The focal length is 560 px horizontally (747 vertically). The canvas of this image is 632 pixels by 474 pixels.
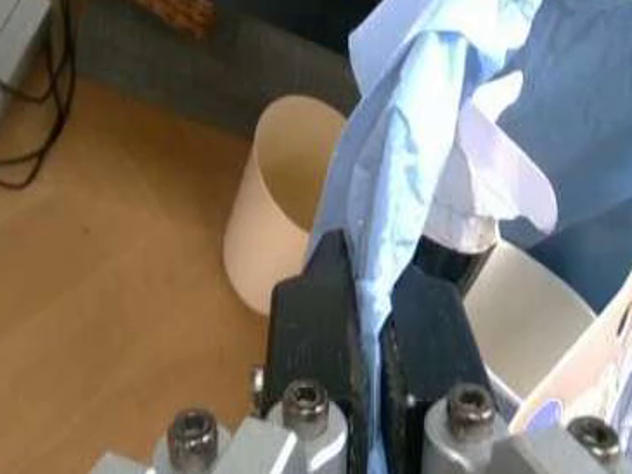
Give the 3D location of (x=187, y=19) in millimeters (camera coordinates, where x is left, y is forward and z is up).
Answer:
(237, 1045, 300)

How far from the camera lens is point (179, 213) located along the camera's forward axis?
1.05m

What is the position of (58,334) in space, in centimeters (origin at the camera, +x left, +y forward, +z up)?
(40.3, 86.7, -11.5)

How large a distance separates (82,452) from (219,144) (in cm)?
53.5

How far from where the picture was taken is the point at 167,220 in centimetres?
103.6

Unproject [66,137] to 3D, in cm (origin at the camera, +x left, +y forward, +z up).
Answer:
(45.1, 101.3, 13.4)

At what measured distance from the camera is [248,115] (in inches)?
45.64

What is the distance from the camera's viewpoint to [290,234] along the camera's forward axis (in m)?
0.87

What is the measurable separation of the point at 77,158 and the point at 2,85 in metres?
0.14

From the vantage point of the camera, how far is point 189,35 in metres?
1.07

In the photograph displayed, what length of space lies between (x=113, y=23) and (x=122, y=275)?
0.35 m

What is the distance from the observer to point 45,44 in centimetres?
106.1

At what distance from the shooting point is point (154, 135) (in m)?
1.10

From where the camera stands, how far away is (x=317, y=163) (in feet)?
3.38

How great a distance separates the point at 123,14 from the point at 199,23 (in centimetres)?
13.8

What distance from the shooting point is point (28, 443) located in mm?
788

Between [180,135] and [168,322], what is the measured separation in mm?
312

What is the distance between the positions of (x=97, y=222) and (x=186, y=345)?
0.22 m
